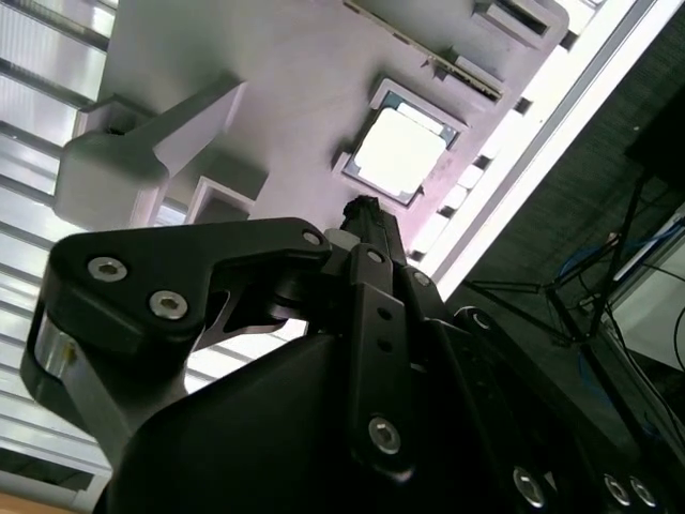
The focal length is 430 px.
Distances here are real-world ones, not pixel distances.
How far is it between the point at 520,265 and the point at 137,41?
1.250 m

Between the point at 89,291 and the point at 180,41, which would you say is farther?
the point at 180,41

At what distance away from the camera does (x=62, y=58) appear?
24.6cm

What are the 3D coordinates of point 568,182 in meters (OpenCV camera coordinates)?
(0.617, -0.192, 1.140)

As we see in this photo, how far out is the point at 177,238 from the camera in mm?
92

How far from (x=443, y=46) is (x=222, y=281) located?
197 millimetres

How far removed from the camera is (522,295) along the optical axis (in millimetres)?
1274

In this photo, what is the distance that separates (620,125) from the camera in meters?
1.054

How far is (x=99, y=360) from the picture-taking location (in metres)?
0.072

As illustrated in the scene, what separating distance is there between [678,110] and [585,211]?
1.019ft

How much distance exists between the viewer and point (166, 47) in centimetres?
23.6

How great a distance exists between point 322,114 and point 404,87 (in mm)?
49

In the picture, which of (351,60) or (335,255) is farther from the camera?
(351,60)

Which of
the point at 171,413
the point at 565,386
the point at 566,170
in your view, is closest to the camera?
the point at 171,413

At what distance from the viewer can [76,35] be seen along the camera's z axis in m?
0.240

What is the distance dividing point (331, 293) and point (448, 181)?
0.181 metres

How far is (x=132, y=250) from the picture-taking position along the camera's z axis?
8.2cm

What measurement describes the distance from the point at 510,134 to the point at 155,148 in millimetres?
207

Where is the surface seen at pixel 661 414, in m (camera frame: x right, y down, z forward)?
(0.741, 0.373, 0.969)

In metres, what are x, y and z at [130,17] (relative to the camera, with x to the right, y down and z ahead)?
(-0.115, -0.129, 0.229)

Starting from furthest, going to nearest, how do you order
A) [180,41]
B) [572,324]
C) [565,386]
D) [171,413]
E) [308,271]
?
[565,386] → [572,324] → [180,41] → [308,271] → [171,413]

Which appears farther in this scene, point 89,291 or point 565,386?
point 565,386

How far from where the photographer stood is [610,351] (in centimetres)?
101.4
